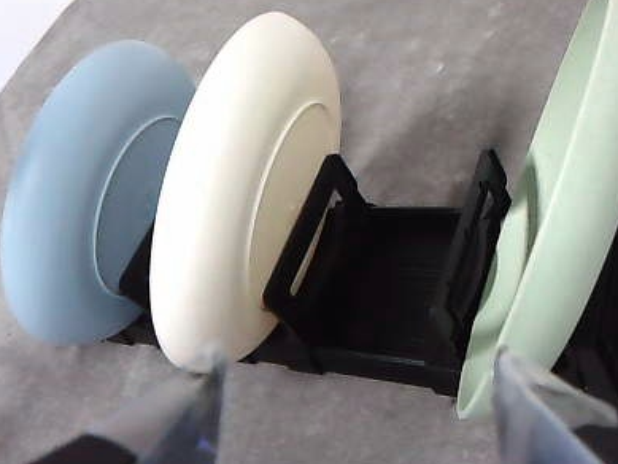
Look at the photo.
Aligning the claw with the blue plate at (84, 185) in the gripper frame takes 147 millimeters to the left and 45 millimeters down.
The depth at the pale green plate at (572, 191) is 219 millimeters.
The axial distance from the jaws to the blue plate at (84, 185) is 253 millimeters.
